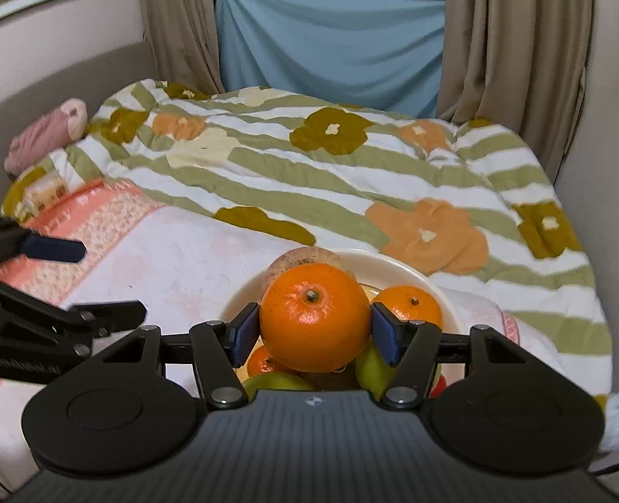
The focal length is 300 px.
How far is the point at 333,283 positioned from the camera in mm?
130

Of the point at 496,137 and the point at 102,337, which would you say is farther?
the point at 496,137

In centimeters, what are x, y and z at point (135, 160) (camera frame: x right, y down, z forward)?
(-60.2, -30.7, 87.0)

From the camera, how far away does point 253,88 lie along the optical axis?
3.874 feet

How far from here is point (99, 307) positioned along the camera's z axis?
4.69 inches

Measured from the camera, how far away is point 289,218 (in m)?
0.64

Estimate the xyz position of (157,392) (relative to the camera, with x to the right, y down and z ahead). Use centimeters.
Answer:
(-3.3, 3.2, 5.4)

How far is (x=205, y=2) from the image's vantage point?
1015mm

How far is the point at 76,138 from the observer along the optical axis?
0.80m

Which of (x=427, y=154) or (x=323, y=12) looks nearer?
(x=427, y=154)

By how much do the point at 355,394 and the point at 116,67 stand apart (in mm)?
1658

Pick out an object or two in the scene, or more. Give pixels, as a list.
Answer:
- red apple (305, 258)

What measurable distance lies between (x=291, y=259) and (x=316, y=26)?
138.8cm

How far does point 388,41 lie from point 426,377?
1.43m

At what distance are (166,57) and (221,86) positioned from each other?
0.39 metres

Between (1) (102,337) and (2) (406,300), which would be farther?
(2) (406,300)

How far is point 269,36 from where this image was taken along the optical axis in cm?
120.0

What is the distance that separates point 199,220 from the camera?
14.33 inches
